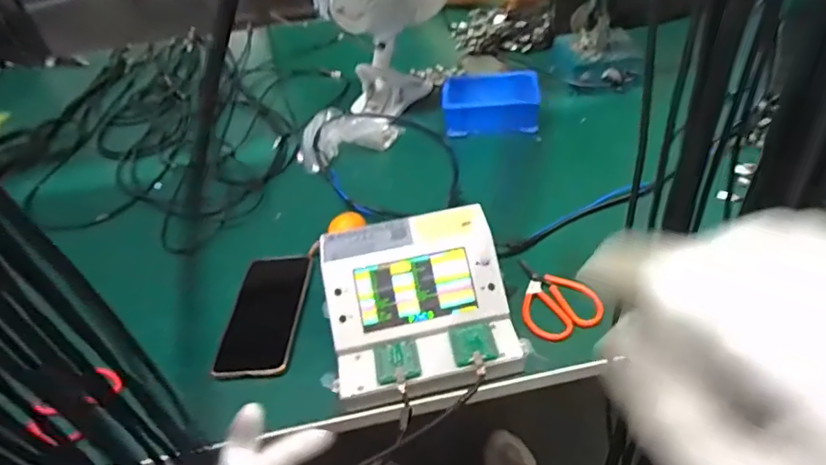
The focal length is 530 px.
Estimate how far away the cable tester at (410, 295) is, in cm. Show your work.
Opposite edges: (334, 390), (527, 348)
Actual span across the view ~ 19.6 cm
Apparent span = sqrt((527 - 334)**2 + (390 - 348)**2) = 198 px
Depth = focal length * actual span / apparent span = 530 * 19.6 / 198 = 52.5 cm
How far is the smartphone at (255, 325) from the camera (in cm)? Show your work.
Opposite edges: (276, 258), (246, 378)
Actual span across the view ~ 13.8 cm
Apparent span = sqrt((276 - 246)**2 + (378 - 258)**2) = 124 px
Depth = focal length * actual span / apparent span = 530 * 13.8 / 124 = 59.0 cm
